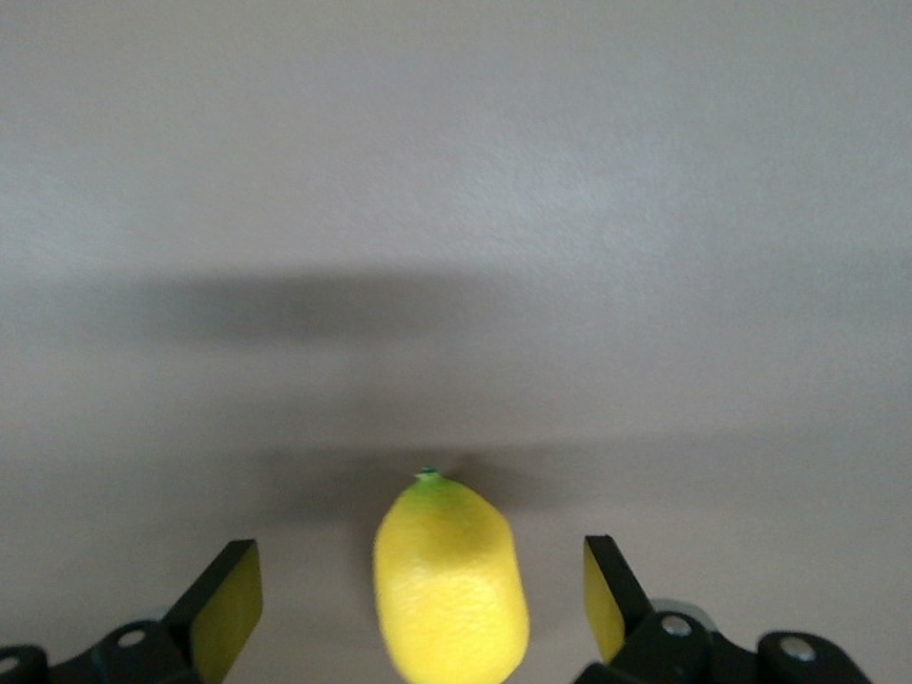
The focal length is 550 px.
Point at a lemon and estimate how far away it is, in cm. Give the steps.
Position in the image: (452, 597)
Endpoints: (374, 576), (520, 576)
Size in pixels = 520 - 374 = 146 px
Actual size ≈ 5.9 cm
Distance from the camera = focal length · actual size / size in pixels = 550 · 5.9 / 146 = 22.2 cm
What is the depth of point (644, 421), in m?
0.247
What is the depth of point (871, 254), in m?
0.235
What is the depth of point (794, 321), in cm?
24.0
